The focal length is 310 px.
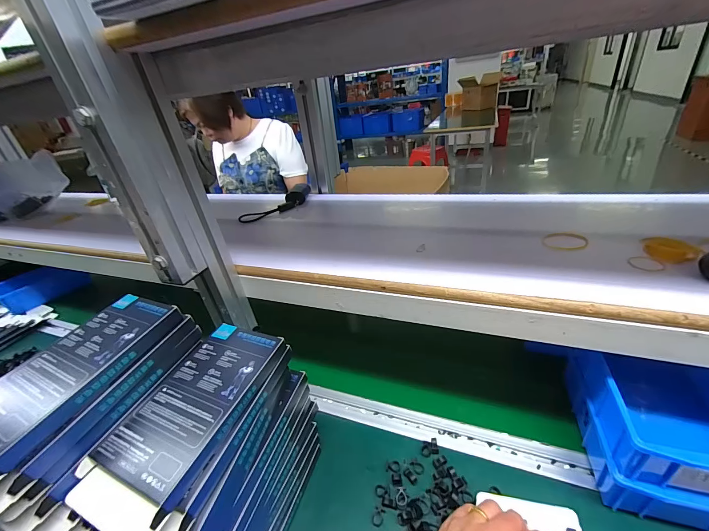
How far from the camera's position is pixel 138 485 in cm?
24.4

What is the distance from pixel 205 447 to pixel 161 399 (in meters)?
0.077

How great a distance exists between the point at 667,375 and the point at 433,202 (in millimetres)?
411

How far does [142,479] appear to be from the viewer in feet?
0.812

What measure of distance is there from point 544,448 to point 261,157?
3.936 ft

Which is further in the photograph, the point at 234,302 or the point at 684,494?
the point at 234,302

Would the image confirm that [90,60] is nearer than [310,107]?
Yes

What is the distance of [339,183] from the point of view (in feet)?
7.071

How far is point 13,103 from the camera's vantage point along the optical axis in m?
0.723

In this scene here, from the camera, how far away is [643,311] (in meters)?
0.284

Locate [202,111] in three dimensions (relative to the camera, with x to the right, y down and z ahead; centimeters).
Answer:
(-52.2, -53.1, 108.1)

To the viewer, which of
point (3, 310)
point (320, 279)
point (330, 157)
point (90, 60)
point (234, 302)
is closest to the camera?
point (90, 60)

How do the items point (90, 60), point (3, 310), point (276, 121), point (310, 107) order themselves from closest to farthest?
1. point (90, 60)
2. point (310, 107)
3. point (3, 310)
4. point (276, 121)

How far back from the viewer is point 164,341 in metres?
0.327

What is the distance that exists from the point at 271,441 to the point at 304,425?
67 millimetres

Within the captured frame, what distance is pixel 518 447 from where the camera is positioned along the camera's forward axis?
16.42 inches

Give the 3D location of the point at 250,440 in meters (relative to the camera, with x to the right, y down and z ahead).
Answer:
(-0.102, 0.171, 0.307)

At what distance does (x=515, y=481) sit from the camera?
1.235 feet

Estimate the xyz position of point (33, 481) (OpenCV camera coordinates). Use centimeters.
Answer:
(-24.8, 16.6, 24.2)

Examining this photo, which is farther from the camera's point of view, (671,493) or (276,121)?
(276,121)

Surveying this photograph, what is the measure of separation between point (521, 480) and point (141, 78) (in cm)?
60.6

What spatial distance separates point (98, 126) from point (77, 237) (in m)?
0.775

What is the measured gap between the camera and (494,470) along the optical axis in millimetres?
388
